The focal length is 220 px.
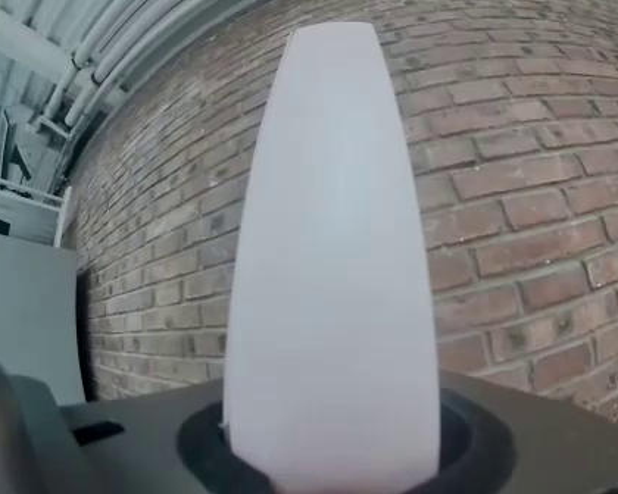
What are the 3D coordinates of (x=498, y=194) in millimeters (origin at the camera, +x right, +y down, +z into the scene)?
(268, -79, 246)

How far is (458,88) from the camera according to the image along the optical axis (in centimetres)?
29.7

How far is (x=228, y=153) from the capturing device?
19.06 inches

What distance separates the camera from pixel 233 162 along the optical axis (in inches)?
18.52

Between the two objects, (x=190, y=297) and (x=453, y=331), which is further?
(x=190, y=297)

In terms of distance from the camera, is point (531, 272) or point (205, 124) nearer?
point (531, 272)

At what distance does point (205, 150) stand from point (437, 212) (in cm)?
54.6

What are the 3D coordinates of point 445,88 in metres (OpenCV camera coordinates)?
(0.234, -0.293, 0.307)

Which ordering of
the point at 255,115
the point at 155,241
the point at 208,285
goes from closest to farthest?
the point at 208,285
the point at 255,115
the point at 155,241

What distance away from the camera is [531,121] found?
0.762 ft

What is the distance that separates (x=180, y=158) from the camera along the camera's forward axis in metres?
0.574

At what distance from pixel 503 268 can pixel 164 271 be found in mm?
673

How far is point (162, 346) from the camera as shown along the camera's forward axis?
18.47 inches

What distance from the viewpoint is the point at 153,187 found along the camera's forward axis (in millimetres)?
609

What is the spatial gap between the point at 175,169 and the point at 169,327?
40.8 centimetres

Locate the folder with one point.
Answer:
(331, 249)

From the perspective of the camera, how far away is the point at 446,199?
0.278m

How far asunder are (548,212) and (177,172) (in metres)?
0.797
